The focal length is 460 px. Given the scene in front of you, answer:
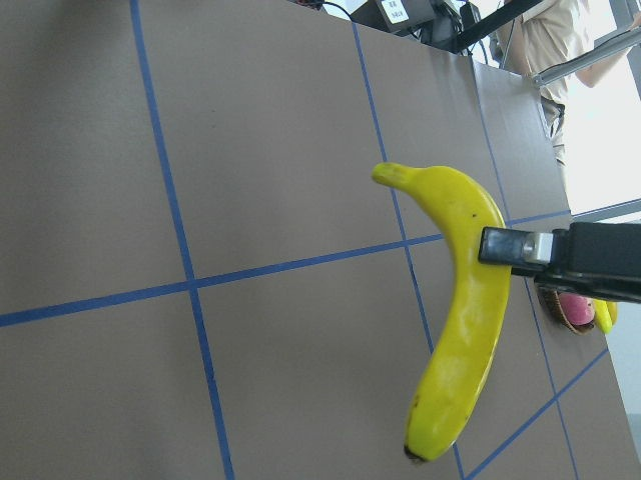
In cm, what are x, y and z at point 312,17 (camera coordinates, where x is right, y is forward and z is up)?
(-1.2, 74.0, 35.8)

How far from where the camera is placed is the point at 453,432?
0.290 m

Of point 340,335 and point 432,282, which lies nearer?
point 340,335

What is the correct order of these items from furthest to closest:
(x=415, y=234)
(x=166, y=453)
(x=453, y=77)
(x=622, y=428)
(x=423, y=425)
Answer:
(x=622, y=428)
(x=453, y=77)
(x=415, y=234)
(x=166, y=453)
(x=423, y=425)

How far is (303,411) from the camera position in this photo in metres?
0.569

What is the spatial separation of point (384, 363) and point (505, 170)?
0.640 meters

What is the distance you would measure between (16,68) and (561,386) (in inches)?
45.20

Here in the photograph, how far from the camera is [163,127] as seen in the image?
0.523 meters

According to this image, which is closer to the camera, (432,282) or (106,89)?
(106,89)

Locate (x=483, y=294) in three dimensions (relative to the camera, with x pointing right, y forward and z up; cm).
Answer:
(10.8, 30.7, -3.5)

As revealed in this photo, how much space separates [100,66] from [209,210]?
0.617 ft

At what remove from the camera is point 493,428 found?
835 millimetres

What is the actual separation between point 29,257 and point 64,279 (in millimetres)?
34

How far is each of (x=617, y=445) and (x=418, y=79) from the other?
3.491 feet

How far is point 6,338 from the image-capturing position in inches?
15.16

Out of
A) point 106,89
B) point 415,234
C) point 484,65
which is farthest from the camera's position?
point 484,65

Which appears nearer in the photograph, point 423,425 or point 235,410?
point 423,425

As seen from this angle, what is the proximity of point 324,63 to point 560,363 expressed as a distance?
85.8 centimetres

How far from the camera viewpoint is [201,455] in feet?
1.554

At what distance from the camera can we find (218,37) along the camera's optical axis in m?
0.604

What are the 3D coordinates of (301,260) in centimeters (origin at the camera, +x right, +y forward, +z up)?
(-2.4, 61.8, -2.5)

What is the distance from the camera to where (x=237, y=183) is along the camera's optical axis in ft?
1.890

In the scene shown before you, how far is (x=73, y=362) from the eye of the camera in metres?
0.414
